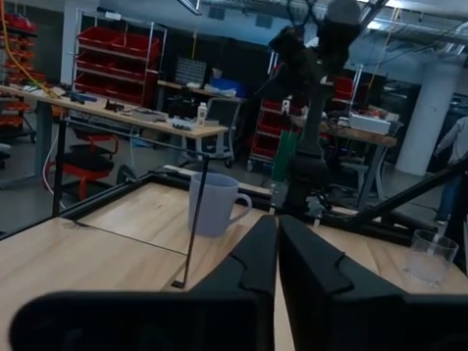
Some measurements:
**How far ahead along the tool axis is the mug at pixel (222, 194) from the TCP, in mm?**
405 mm

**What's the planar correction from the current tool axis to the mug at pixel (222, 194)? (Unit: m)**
left 0.062 m and down 0.158 m

